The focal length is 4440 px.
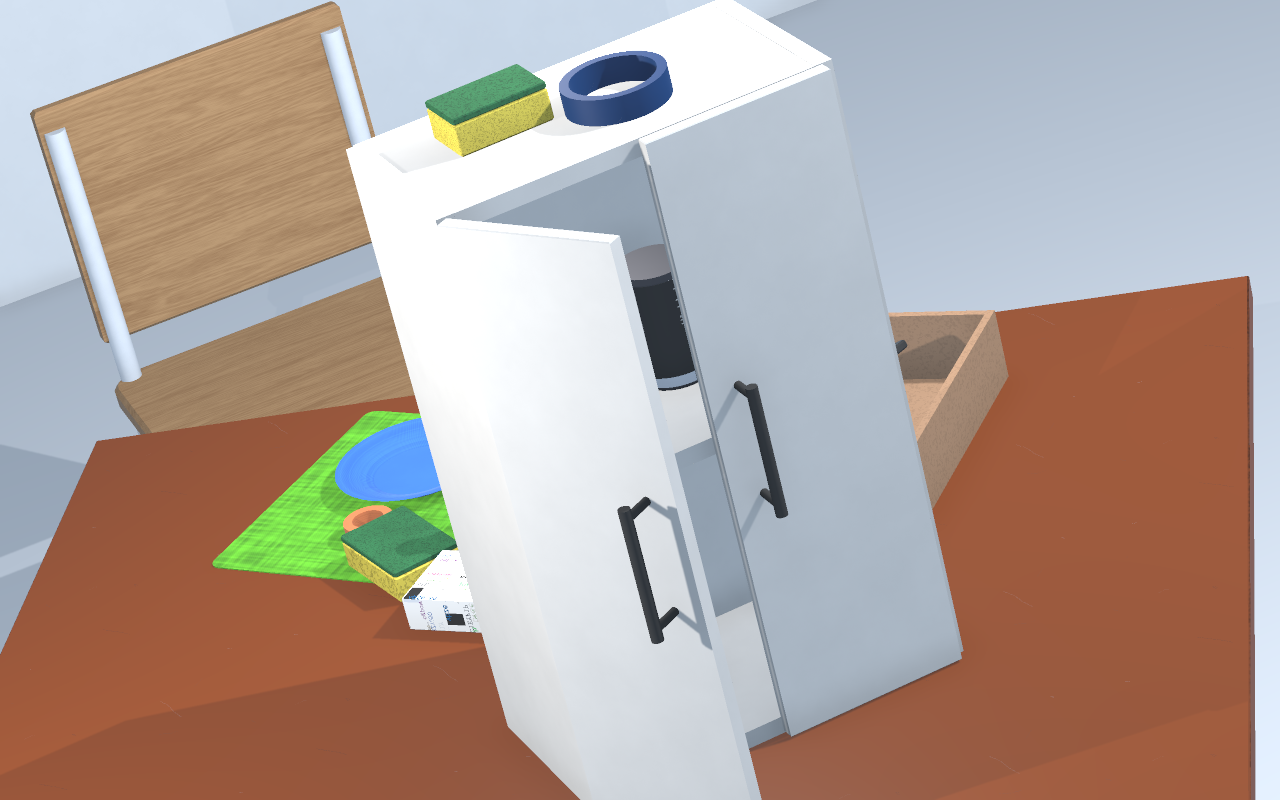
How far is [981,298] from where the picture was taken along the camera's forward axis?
6.466 meters

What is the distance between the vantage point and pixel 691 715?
12.175 ft

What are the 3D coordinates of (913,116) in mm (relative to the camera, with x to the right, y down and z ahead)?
(435, -451, 7074)

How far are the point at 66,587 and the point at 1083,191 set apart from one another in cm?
261.8

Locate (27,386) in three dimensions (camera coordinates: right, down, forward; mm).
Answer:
(-955, -21, 6928)

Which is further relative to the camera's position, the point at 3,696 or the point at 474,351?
the point at 3,696

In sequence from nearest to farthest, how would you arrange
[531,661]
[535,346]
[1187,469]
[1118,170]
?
[535,346] → [531,661] → [1187,469] → [1118,170]

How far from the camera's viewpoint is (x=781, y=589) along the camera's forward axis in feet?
12.602

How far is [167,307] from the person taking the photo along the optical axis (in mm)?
5773

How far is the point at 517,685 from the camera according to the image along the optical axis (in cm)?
393.6

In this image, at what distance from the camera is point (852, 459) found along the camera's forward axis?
3.826m

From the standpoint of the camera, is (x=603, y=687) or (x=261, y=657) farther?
(x=261, y=657)

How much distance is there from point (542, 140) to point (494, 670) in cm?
55.3

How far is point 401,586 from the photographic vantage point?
167.69 inches

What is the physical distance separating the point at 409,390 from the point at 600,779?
71.09 inches

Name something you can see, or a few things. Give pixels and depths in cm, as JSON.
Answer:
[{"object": "sponge", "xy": [395, 549], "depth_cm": 429.2}]

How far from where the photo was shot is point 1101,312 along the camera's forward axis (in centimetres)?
447.4

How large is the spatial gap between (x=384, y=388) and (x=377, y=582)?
1310 millimetres
